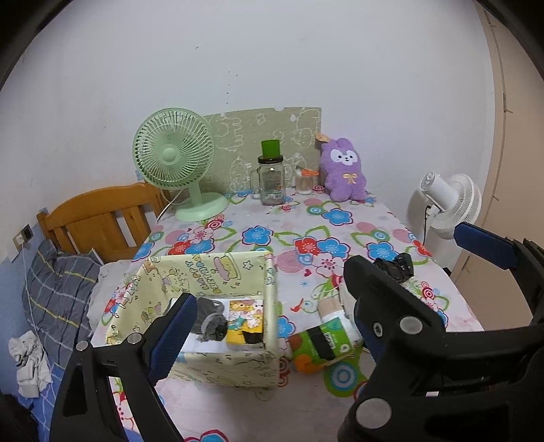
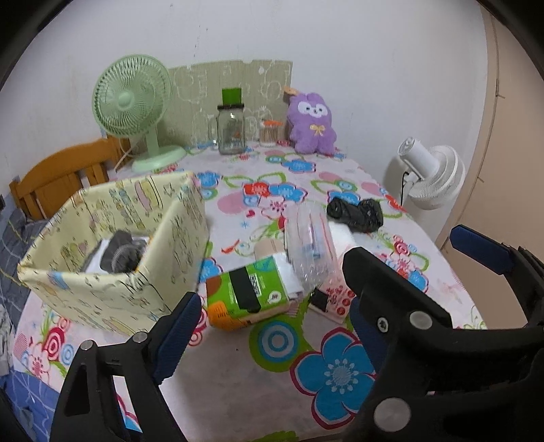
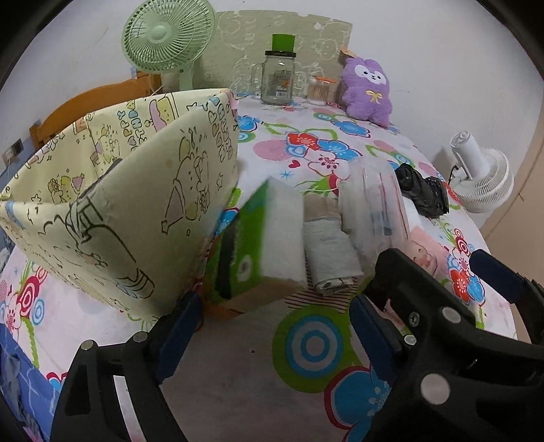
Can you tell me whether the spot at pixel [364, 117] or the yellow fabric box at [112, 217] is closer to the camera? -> yellow fabric box at [112, 217]
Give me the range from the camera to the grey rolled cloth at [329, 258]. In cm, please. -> 13.5
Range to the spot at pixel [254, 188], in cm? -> 20.4
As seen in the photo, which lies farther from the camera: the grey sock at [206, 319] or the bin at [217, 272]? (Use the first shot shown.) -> bin
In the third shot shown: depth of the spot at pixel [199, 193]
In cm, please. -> 11.7
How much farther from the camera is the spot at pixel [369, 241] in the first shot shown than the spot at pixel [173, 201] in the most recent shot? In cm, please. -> 35.3
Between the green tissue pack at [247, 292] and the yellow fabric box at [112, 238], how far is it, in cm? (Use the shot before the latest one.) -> 17.9
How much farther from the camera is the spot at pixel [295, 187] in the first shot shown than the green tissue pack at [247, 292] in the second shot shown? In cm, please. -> 54.5
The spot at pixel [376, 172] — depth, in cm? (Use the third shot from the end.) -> 72.2
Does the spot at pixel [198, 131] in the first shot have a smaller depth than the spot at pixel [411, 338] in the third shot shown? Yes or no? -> no
